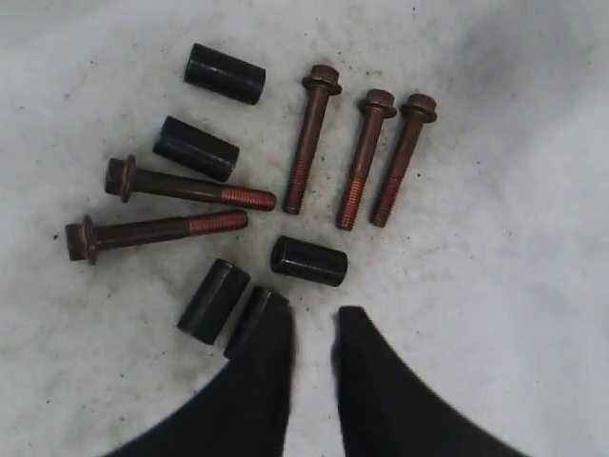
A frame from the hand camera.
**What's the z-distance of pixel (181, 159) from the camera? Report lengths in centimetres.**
20.1cm

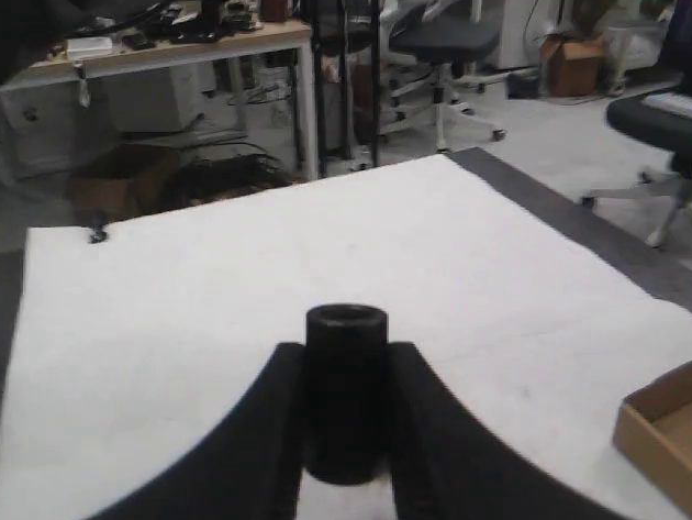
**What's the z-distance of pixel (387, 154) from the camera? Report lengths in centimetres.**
269.9cm

